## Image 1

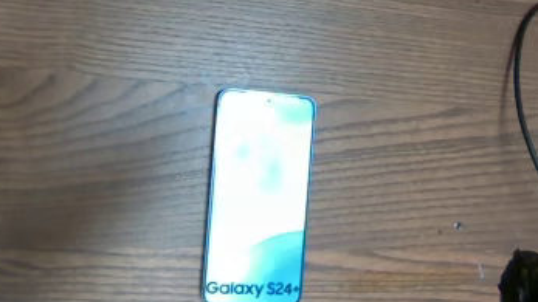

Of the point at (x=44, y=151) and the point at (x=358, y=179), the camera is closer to the point at (x=44, y=151).
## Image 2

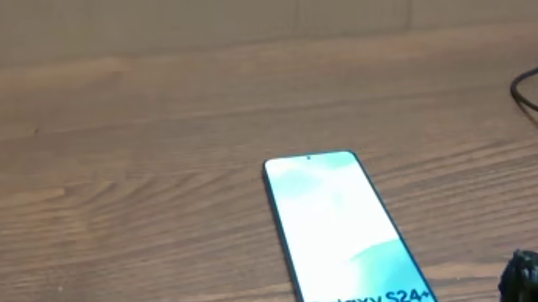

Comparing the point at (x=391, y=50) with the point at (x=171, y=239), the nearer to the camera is the point at (x=171, y=239).
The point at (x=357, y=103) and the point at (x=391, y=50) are 137mm apart.
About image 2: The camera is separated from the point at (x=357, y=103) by 500mm.
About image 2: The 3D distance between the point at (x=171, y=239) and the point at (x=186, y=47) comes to 331mm.
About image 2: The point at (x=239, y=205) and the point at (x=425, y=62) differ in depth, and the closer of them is the point at (x=239, y=205).
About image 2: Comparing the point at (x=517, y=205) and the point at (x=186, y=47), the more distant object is the point at (x=186, y=47).
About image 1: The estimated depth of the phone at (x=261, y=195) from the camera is 378mm.
